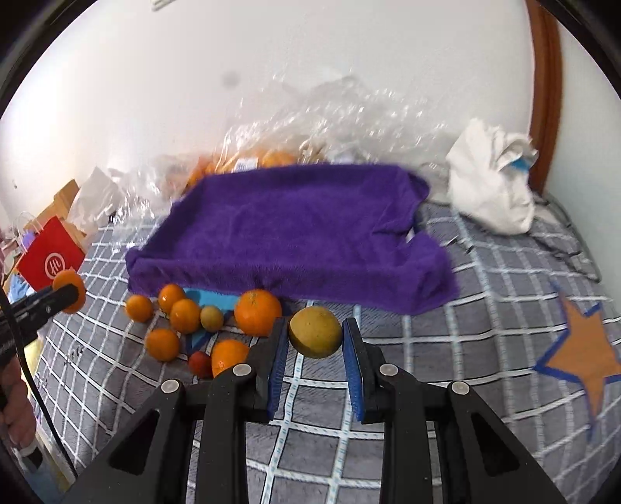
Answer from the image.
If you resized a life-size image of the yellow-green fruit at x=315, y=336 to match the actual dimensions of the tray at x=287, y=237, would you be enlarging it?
Yes.

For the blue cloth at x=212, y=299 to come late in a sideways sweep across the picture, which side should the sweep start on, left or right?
Right.

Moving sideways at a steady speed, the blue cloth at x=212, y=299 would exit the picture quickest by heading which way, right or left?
Left.

